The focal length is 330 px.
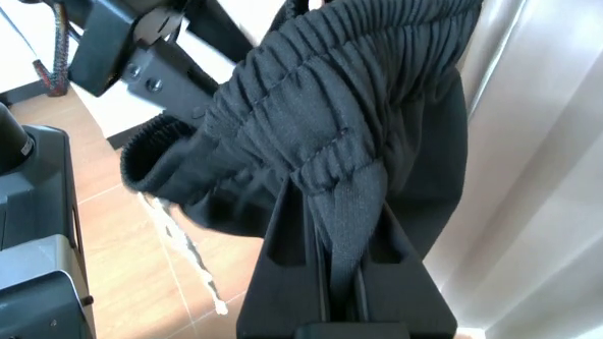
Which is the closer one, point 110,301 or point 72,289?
point 72,289

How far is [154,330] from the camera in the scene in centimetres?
116.6

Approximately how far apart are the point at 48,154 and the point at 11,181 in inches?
2.18

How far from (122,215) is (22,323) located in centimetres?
123.1

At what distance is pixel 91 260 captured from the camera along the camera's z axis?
1306 millimetres

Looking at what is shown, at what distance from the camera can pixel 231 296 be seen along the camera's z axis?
1.240 m

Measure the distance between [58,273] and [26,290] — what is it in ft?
0.108

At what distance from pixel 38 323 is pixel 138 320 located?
3.219 ft

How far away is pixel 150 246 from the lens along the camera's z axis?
4.473ft

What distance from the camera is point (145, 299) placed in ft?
4.027

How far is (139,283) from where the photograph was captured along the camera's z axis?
4.147 feet

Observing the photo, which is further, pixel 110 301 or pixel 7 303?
pixel 110 301

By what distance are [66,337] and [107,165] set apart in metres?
1.531

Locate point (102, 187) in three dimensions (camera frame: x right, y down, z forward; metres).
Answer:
(-0.958, 0.089, 1.558)

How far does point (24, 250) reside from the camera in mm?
362

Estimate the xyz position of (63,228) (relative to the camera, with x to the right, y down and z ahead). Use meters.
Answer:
(-0.290, 0.072, 0.392)

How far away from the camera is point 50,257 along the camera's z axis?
1.184 feet

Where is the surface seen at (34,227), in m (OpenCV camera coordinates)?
(-0.321, 0.070, 0.385)

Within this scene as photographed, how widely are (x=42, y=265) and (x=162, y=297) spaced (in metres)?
0.996

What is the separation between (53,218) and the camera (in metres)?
0.396
